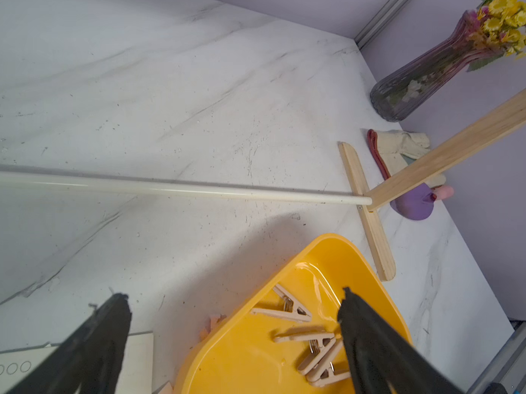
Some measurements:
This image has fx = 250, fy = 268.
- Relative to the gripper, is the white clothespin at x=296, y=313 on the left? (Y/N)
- N
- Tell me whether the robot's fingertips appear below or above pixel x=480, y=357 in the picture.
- above
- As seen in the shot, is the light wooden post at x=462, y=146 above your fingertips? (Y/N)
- Y
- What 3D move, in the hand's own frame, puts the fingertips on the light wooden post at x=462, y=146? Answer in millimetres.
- 271 millimetres right / 32 millimetres down / 221 millimetres forward
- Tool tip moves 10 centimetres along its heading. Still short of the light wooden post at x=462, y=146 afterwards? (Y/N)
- Y
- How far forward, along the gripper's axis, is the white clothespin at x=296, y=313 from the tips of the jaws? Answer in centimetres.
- 12.2 centimetres
